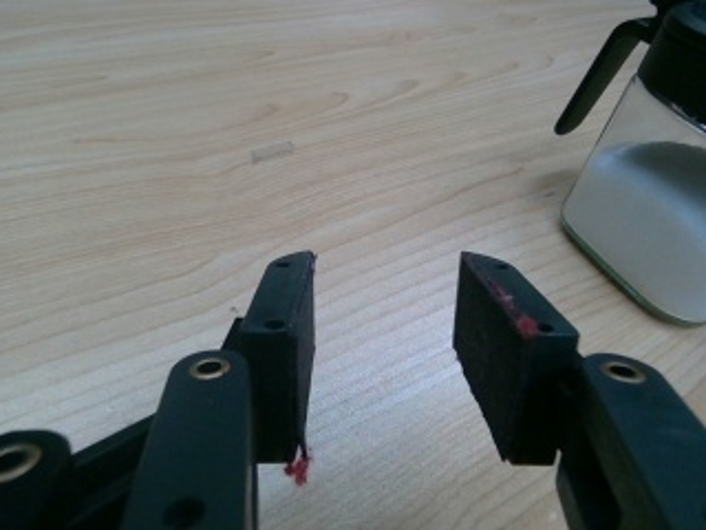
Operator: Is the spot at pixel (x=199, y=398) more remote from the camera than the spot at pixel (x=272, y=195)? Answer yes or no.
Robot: no
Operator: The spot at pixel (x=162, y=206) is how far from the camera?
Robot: about 19.1 cm
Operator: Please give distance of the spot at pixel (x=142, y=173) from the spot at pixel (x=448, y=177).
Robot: about 13.8 cm
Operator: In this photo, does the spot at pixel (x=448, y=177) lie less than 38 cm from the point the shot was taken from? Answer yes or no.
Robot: yes
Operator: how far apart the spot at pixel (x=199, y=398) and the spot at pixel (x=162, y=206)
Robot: about 14.7 cm
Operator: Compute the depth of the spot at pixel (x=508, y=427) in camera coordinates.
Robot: about 7.8 cm
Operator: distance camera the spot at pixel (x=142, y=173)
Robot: about 20.4 cm
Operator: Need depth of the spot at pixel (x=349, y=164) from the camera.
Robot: about 22.5 cm
